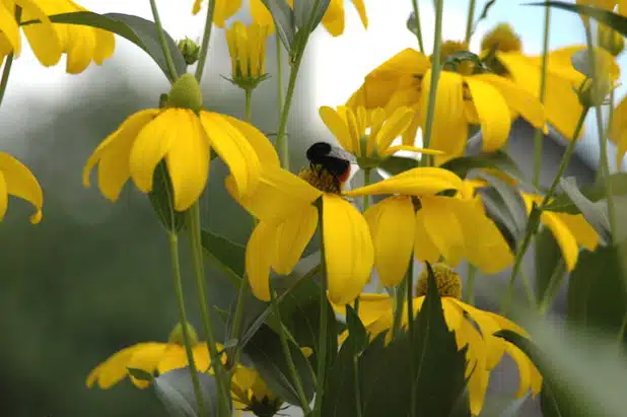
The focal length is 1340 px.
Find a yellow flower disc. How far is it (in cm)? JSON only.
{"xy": [442, 282], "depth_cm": 64.8}
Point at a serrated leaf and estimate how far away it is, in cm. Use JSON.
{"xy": [130, 33], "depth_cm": 51.4}
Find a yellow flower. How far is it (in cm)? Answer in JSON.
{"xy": [448, 102], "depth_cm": 57.8}
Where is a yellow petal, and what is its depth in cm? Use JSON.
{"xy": [412, 183], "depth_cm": 47.8}
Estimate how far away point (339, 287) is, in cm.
46.2
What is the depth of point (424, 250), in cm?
52.2
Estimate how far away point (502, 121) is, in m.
0.562
